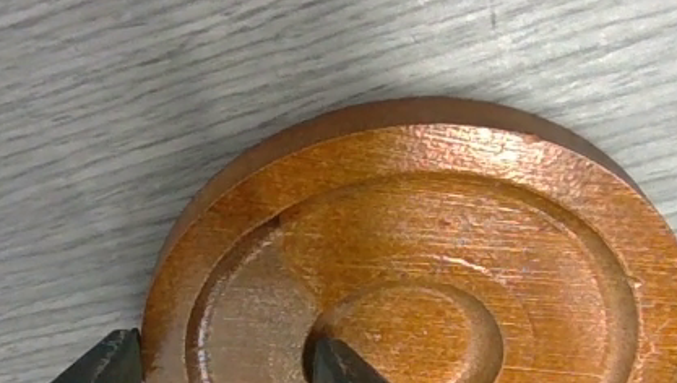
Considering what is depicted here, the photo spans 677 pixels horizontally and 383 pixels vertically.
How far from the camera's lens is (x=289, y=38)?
0.121 metres

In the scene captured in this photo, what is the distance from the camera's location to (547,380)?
14.8 centimetres

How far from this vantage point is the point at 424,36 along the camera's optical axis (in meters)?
0.122

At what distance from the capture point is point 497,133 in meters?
0.123

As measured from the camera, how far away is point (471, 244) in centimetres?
13.4

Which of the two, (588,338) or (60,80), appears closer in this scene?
(60,80)

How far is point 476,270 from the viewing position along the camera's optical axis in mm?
137

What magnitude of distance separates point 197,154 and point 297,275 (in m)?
0.030

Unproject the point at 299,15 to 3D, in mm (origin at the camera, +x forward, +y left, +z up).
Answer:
(119, 7, 29)

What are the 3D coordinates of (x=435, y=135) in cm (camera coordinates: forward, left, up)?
(12.2, -1.6, 0.9)

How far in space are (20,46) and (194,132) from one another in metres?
0.034

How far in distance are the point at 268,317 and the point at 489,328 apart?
4.4cm

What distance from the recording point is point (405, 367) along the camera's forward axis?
14.8 centimetres

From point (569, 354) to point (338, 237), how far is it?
0.054 m

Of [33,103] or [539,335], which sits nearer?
[33,103]

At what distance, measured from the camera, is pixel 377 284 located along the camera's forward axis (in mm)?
138

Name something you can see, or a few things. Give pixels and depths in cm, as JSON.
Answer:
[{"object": "ringed coaster", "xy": [458, 252], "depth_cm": 13.5}]
